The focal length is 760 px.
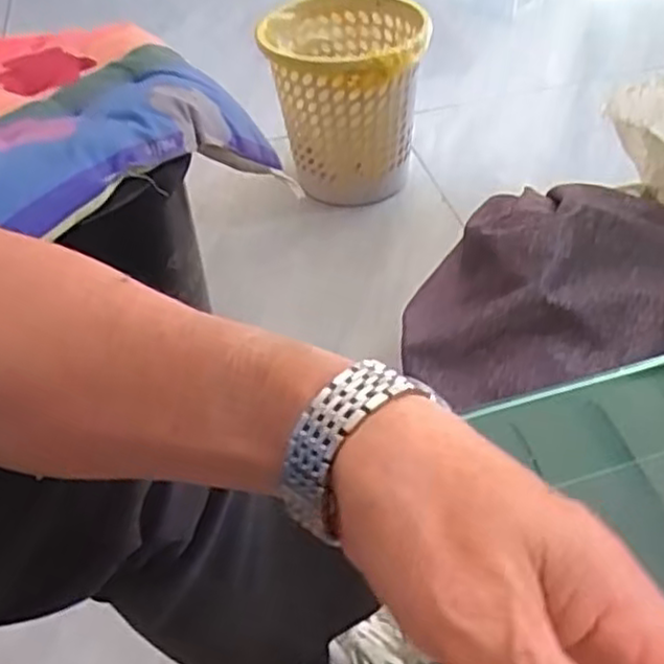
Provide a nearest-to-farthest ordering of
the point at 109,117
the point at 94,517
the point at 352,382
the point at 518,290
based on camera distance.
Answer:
1. the point at 352,382
2. the point at 94,517
3. the point at 109,117
4. the point at 518,290

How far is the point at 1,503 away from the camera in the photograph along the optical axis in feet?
1.188

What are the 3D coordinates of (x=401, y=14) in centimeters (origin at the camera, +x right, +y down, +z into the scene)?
(10.3, -47.5, 112.5)

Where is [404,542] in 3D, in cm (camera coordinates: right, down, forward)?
(1.9, 5.5, 19.7)

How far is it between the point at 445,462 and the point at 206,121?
0.568 m

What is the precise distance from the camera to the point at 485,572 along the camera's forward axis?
18.8 centimetres

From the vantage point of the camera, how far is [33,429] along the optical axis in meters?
0.291

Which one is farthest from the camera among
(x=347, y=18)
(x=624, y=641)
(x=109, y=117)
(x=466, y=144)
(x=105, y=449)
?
(x=466, y=144)

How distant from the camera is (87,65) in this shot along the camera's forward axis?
2.546ft

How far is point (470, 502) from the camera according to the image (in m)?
0.199

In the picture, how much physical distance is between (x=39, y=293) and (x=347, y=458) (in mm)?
148

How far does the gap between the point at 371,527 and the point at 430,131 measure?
143.4cm

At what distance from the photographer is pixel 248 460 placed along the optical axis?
0.827 feet

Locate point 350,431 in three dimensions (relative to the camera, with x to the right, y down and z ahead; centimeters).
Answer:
(0.6, 2.9, 22.2)

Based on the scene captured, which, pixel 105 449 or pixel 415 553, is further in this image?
pixel 105 449

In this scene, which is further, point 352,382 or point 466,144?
point 466,144

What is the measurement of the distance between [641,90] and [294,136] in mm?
508

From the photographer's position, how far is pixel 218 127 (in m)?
0.716

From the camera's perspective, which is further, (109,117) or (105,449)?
(109,117)

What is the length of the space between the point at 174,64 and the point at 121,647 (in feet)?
1.902

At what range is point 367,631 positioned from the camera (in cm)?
67.0

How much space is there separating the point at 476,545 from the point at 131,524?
21.4cm

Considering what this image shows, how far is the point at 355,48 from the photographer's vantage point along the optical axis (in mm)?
1206
